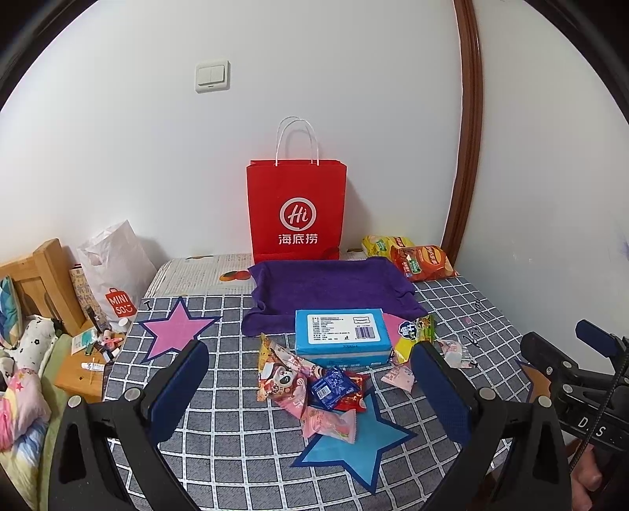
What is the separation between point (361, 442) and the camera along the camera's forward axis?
259 mm

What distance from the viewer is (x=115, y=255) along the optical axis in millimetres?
461

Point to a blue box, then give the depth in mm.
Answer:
(342, 334), 366 mm

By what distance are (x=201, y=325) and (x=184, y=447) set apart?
9.91 inches

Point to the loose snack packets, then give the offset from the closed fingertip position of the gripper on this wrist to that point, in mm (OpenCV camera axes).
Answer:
(315,385), offset (7, 128, 192)

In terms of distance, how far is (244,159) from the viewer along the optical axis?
0.56 metres

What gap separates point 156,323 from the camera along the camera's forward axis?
1.394 ft

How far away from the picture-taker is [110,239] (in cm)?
43.8

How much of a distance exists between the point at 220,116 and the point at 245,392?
60.9 cm

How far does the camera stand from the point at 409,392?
325mm

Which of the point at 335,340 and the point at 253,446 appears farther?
the point at 335,340

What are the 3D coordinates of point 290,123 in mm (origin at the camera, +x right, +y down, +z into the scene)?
(-49, -381, 531)

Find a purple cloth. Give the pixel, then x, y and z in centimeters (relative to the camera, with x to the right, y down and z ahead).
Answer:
(326,287), at (3.9, 3.4, 55.9)

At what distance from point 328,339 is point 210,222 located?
47.8cm

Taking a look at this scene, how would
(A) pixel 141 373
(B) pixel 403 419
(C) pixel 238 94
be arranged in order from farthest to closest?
(C) pixel 238 94, (A) pixel 141 373, (B) pixel 403 419

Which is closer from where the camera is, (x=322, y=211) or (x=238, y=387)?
(x=238, y=387)

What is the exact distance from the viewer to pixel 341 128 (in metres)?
0.56

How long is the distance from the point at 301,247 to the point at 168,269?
382 mm

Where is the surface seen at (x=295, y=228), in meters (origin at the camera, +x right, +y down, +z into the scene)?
(-0.035, -0.104, 0.565)

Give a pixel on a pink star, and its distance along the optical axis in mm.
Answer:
(177,328), 425 mm

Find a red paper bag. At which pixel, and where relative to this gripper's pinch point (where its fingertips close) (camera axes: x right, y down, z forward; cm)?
(297, 212), offset (-2.9, -17.3, 41.2)

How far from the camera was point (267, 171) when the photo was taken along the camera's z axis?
1.576 feet

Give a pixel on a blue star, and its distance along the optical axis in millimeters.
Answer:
(355, 447), 253 millimeters
